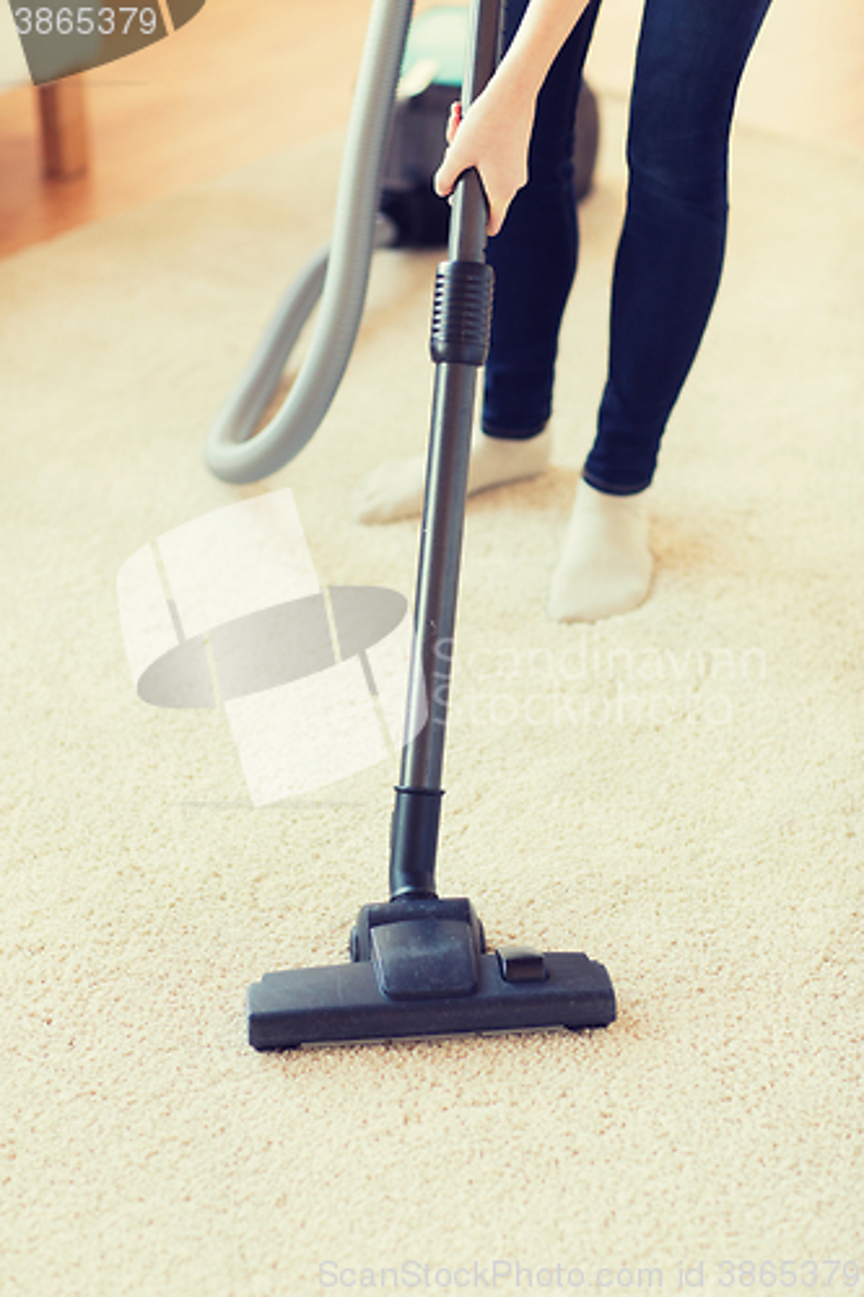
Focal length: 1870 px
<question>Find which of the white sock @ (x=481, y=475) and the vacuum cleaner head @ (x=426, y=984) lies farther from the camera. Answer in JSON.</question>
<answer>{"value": "white sock"}</answer>
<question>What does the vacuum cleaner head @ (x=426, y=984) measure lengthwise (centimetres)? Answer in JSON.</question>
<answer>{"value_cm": 25.3}</answer>
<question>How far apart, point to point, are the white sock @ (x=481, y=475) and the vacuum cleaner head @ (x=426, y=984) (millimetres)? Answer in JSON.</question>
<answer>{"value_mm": 801}</answer>
